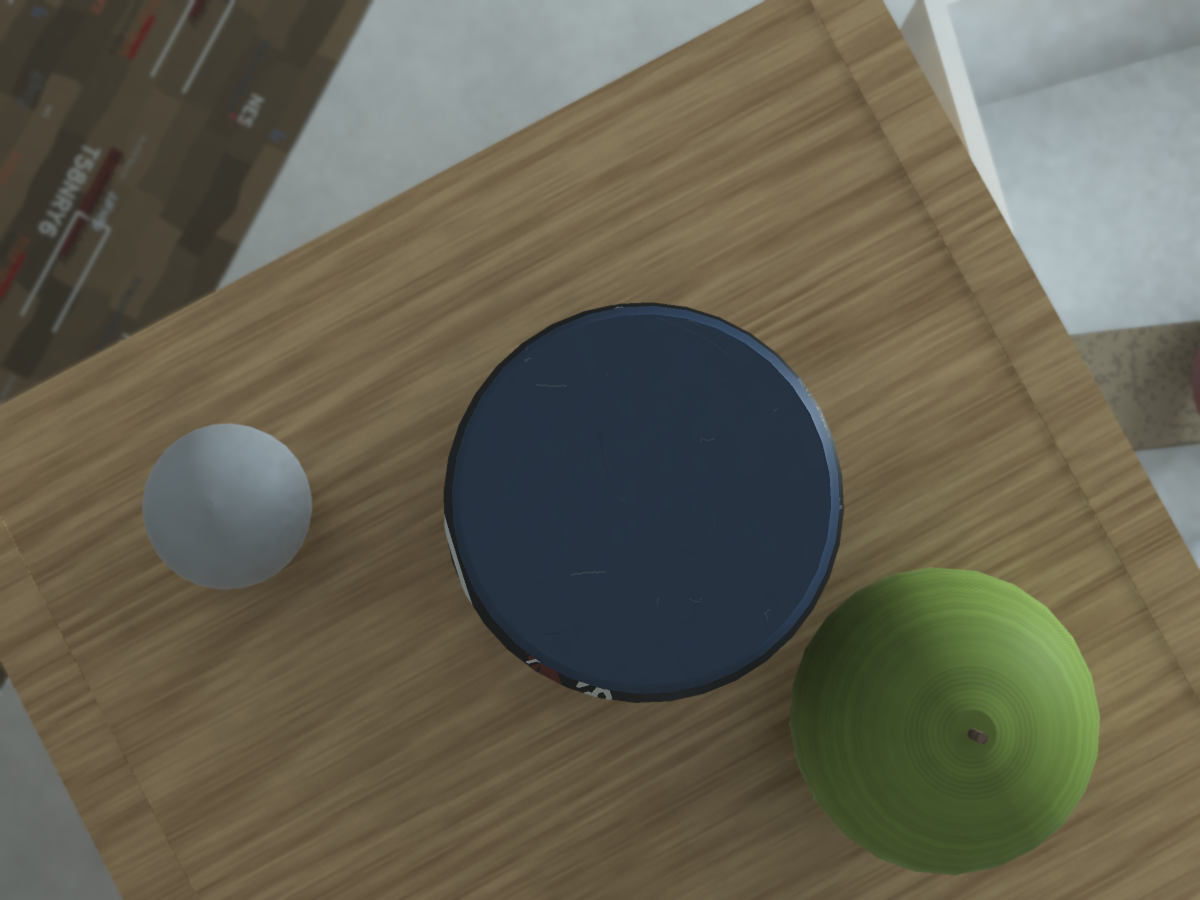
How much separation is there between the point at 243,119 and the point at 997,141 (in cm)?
99.7

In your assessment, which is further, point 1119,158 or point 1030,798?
point 1119,158

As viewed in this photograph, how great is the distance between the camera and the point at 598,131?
0.467 metres

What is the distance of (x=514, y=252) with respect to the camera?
0.465 metres

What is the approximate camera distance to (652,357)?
347 millimetres

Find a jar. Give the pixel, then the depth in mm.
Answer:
(643,502), 345 mm

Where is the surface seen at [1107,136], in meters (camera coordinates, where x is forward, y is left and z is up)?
(0.876, -0.262, 0.162)

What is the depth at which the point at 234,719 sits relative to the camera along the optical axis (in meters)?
0.457

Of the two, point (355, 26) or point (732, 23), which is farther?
point (355, 26)

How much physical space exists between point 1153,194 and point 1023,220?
0.069 metres

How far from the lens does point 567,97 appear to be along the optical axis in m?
0.881

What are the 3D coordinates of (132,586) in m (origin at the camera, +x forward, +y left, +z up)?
(0.459, 0.126, -0.037)

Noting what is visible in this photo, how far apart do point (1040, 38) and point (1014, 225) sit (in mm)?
132

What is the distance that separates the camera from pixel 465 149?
88.0cm

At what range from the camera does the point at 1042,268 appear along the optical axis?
2.862 ft

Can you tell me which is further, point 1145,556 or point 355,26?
point 355,26

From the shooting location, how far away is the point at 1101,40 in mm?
802

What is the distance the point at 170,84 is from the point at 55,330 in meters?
0.269
